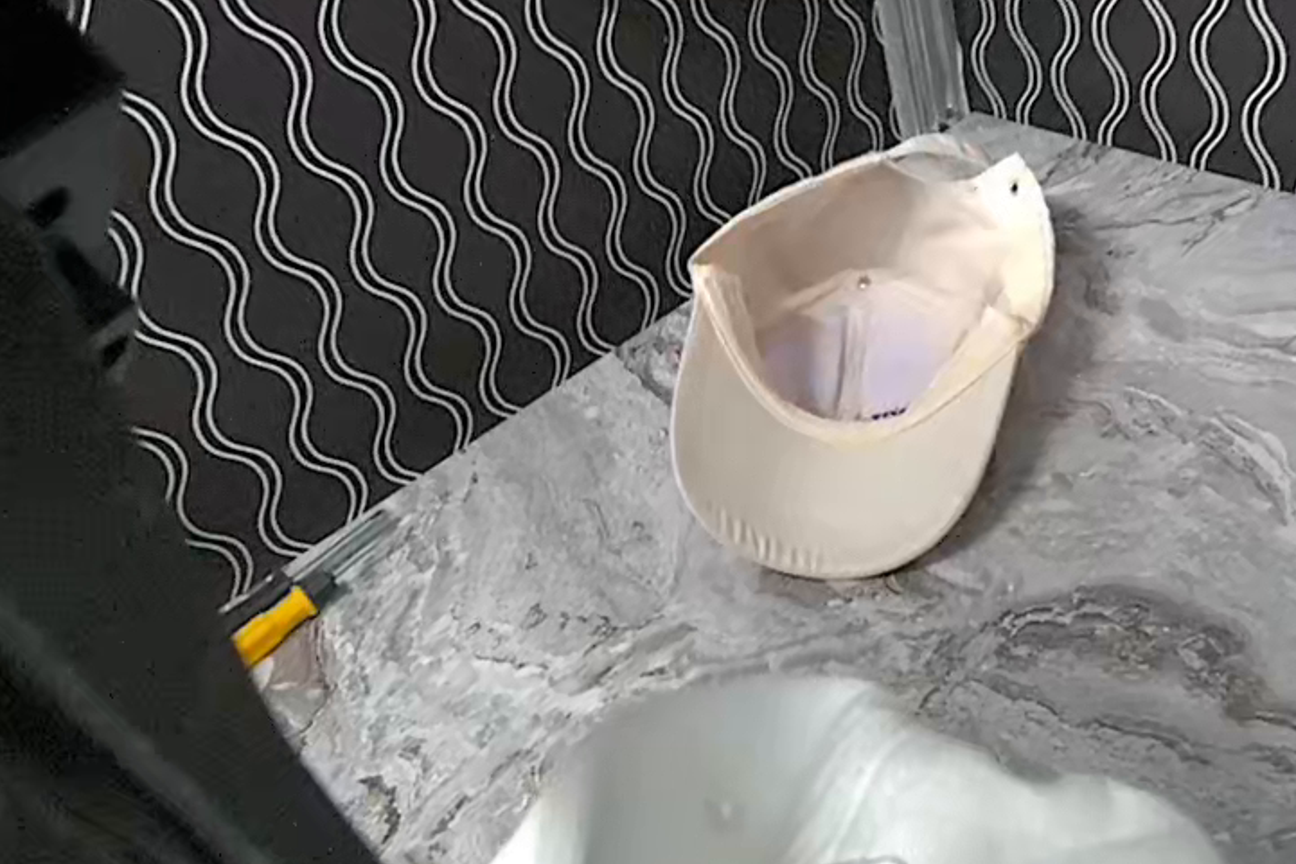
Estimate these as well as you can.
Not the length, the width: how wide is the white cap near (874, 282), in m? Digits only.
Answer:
0.182
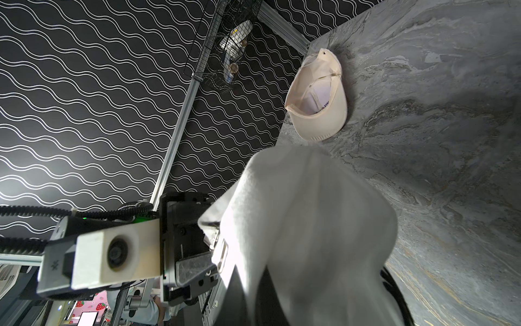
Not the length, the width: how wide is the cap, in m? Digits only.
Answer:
0.192
